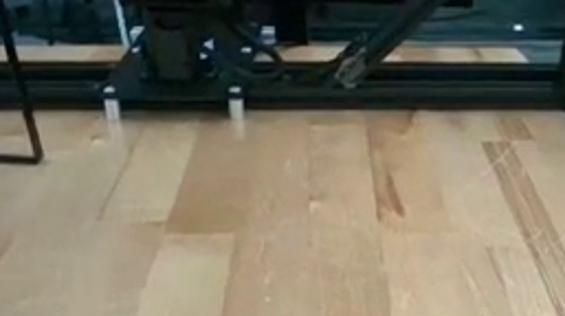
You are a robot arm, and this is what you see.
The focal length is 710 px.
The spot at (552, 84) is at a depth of 647 millimetres.
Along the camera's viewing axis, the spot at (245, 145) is 590 millimetres out.
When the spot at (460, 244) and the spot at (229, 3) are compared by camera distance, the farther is the spot at (229, 3).
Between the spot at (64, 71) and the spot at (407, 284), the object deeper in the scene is the spot at (64, 71).
